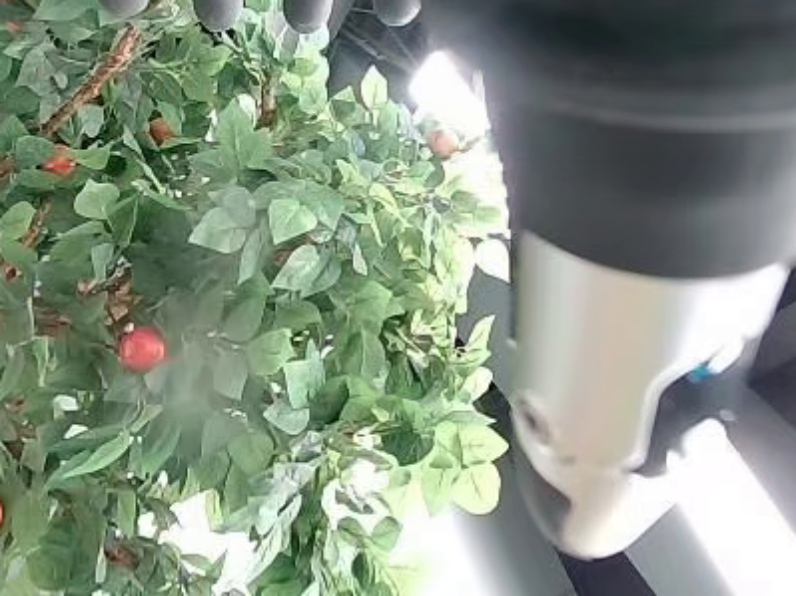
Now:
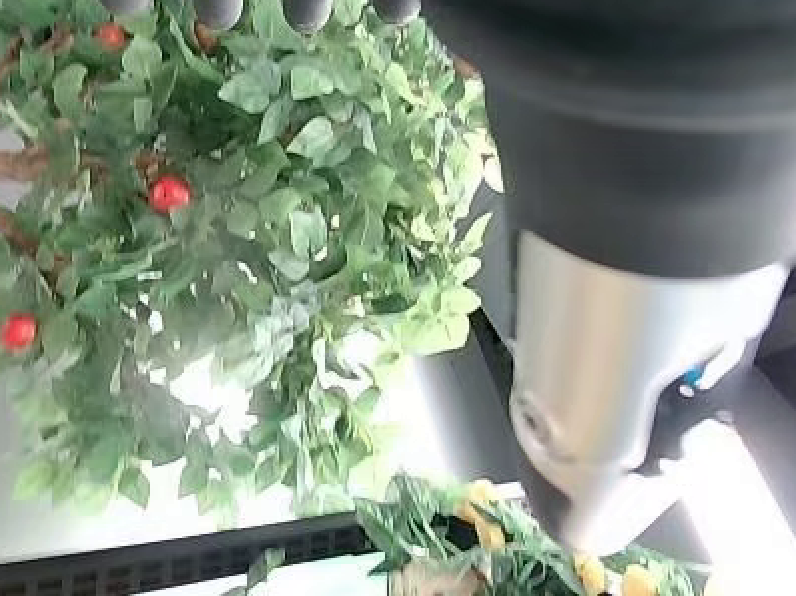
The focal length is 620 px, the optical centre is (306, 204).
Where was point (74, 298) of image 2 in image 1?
[44, 474]
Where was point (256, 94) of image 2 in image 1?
[231, 231]
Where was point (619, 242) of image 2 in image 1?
on the gripper
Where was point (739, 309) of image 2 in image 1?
on the gripper
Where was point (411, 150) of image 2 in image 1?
[400, 250]
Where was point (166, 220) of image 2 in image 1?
[142, 384]
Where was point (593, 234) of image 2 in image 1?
on the gripper
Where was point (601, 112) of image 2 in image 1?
on the gripper
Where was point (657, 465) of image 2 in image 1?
on the gripper
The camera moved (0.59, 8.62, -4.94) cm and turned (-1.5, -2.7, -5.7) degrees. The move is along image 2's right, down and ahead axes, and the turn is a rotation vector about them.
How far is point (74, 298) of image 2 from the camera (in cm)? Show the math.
Match in image 1: (44, 474)
Lens distortion: small
Without the rotation = (44, 474) rotated by (1.5, 2.7, 5.7) degrees = (56, 425)
Parallax in y = 425 - 298 = 127 px
Pixels from centre = 425 - 204 = 221 px
Depth = (focal length × move down - pixels from centre × move ahead) / parallax = (620 × 8.62 - 221 × (-4.94)) / 127 = (5344.4 - (-1091.74)) / 127 = 6436.14 / 127 = 50.7 cm
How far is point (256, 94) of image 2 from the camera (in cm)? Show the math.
Match in image 1: (231, 231)
Lens distortion: small
Without the rotation = (231, 231) rotated by (1.5, 2.7, 5.7) degrees = (259, 209)
Parallax in y = 209 - 94 = 115 px
Pixels from centre = 209 - 204 = 5 px
Depth = (focal length × move down - pixels from centre × move ahead) / parallax = (620 × 8.62 - 5 × (-4.94)) / 115 = (5344.4 - (-24.7)) / 115 = 5369.1 / 115 = 46.7 cm
